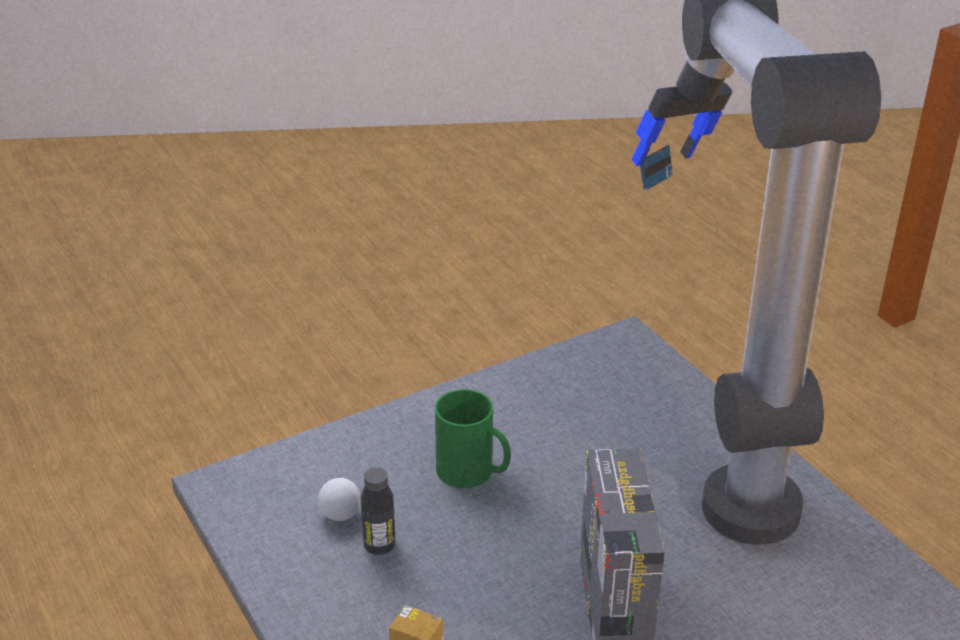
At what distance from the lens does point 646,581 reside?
57.68 inches

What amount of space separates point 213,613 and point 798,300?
143.9 centimetres

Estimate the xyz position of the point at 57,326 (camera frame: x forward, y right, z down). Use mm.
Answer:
(3269, -1060, 16)

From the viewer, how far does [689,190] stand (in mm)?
3847

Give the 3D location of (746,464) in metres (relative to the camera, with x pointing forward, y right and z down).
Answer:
(1.671, 0.342, 0.185)

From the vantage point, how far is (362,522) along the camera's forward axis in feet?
5.500

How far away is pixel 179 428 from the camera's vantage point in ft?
9.666

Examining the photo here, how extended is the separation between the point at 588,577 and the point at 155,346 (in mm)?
1871

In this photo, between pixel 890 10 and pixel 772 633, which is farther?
pixel 890 10

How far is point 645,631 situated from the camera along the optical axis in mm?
1513

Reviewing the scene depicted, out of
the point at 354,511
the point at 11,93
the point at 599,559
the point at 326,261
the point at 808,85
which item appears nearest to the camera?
the point at 808,85

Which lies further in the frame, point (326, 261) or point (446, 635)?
point (326, 261)

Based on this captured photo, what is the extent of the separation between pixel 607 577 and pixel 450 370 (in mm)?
1691

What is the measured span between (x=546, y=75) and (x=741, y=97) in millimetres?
649

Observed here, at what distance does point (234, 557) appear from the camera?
1687mm

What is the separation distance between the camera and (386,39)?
4.013 m

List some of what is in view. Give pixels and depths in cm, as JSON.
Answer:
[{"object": "mug", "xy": [468, 442], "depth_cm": 174.9}, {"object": "ball", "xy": [339, 499], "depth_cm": 170.8}]

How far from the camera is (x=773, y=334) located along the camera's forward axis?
155.3cm
